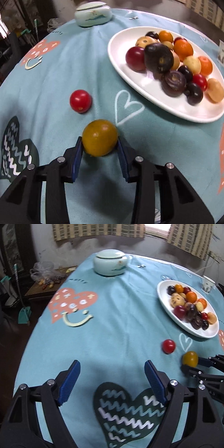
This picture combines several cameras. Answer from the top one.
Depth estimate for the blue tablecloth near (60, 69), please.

around 18.1 centimetres

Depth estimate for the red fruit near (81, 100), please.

around 12.7 centimetres

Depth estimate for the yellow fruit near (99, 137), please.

around 9.9 centimetres

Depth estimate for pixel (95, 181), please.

around 10.6 centimetres

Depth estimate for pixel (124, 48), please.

around 18.0 centimetres

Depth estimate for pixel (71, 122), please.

around 13.8 centimetres

